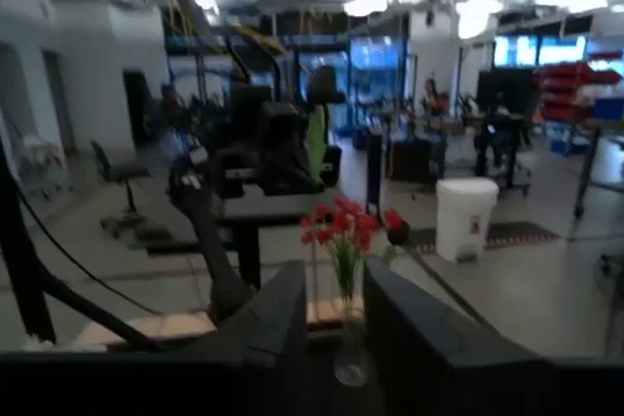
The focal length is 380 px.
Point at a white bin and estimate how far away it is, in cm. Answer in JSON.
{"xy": [466, 195], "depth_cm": 287.1}
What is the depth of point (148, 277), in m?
2.851
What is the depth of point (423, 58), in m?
5.762
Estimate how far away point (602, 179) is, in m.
3.892
